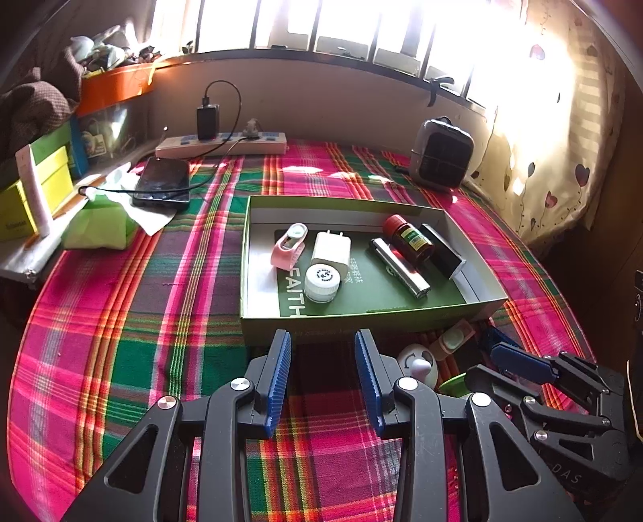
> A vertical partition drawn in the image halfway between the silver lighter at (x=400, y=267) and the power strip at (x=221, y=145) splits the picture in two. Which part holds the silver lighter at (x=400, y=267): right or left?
right
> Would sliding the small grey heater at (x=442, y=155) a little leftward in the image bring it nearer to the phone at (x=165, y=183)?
yes
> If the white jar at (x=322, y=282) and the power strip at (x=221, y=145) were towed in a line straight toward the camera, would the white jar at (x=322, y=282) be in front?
yes
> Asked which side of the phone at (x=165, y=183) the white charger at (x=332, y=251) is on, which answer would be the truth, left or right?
right
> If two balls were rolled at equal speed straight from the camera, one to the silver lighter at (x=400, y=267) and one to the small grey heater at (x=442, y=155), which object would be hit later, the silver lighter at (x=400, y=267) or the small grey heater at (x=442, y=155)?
the small grey heater
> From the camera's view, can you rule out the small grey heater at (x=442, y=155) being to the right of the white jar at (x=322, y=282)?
no
